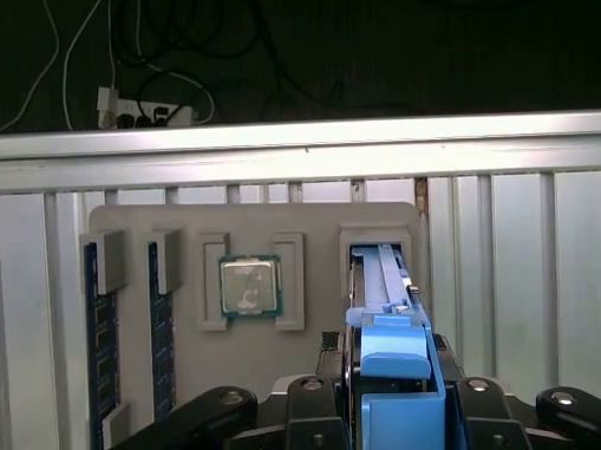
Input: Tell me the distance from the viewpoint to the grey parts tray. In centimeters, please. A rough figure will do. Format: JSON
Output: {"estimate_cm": 29}
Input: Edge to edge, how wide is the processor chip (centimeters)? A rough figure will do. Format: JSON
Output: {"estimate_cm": 4}
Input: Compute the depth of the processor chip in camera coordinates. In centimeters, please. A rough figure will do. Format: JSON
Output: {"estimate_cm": 28}
